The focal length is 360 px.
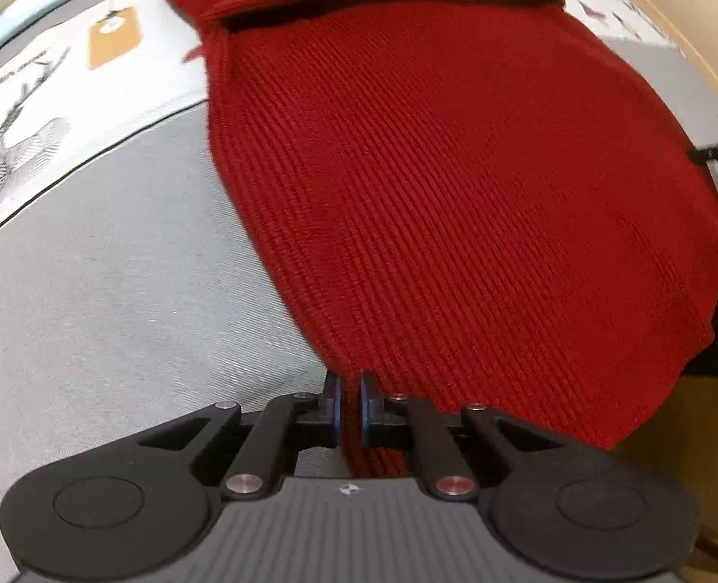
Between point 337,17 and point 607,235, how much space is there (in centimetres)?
25.9

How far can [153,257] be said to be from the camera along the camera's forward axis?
0.572 ft

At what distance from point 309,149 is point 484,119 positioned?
12.2 centimetres

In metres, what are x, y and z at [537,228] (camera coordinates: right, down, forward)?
(0.107, -0.037, 0.193)

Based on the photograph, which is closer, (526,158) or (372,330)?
(372,330)

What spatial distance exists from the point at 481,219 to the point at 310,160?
100 mm

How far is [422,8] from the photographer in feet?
0.79

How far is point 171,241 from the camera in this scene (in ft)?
0.58

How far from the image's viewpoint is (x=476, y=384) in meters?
0.16

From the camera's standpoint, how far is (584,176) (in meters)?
0.21

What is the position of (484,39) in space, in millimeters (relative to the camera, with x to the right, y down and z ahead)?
(109, -219, 239)

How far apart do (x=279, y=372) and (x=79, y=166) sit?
0.21m

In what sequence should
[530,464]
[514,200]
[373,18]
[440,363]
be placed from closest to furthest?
1. [530,464]
2. [440,363]
3. [514,200]
4. [373,18]

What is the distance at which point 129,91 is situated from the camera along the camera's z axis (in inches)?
8.13

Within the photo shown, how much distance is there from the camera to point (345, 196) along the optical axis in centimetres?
18.1

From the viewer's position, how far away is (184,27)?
0.23 metres

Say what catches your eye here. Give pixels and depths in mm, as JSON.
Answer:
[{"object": "grey printed bedsheet", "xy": [98, 285], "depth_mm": 166}]

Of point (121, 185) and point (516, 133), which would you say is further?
point (516, 133)
